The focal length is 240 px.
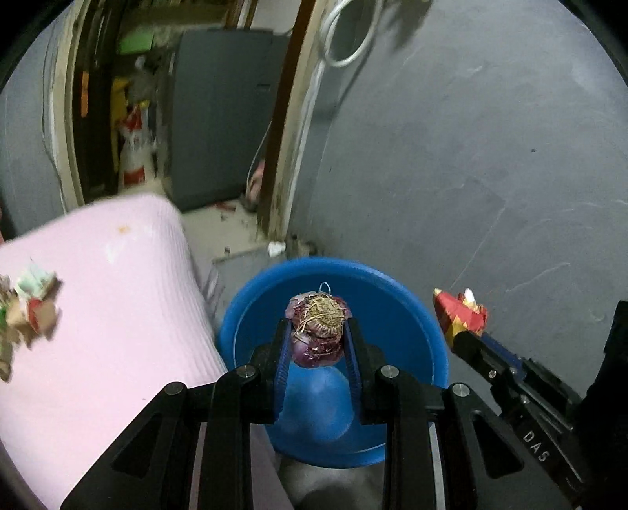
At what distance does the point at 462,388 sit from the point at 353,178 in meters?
0.73

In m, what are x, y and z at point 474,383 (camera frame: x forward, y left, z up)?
(0.504, -0.447, -0.334)

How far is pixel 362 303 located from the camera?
1.169 ft

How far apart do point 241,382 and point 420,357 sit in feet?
0.91

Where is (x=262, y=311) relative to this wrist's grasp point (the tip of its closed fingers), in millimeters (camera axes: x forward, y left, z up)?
(173, 69, -26)

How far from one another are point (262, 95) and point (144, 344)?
1081 millimetres

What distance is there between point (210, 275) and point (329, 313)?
9.98 inches

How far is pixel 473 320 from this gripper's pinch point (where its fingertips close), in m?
0.11

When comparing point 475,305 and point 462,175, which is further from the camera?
point 462,175

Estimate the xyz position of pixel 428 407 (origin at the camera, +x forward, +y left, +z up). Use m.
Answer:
(0.063, -0.038, -0.047)

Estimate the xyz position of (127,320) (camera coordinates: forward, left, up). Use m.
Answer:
(0.116, 0.120, -0.035)

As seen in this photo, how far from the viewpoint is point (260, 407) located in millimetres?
67

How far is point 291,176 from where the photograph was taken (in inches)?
31.54

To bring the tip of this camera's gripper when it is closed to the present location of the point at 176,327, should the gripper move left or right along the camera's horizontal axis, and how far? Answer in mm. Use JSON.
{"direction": "left", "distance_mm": 86}

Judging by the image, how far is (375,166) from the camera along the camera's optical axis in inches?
25.35

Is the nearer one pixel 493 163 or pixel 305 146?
pixel 493 163

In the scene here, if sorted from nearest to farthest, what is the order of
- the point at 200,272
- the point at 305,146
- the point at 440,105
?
the point at 200,272
the point at 440,105
the point at 305,146

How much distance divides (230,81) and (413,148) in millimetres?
753

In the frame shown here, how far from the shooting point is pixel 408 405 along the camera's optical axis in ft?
0.20

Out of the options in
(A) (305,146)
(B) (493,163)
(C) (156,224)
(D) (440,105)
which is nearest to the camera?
(C) (156,224)

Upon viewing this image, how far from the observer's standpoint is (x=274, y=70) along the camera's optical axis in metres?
0.78

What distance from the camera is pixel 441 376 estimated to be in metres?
0.23

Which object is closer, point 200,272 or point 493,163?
point 200,272

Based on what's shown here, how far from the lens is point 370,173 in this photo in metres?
0.67

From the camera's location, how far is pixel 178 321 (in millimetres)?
132

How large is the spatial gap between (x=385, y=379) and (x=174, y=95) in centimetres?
100.9

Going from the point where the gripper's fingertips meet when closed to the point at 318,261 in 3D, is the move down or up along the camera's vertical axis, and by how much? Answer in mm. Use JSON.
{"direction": "up", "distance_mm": 39}
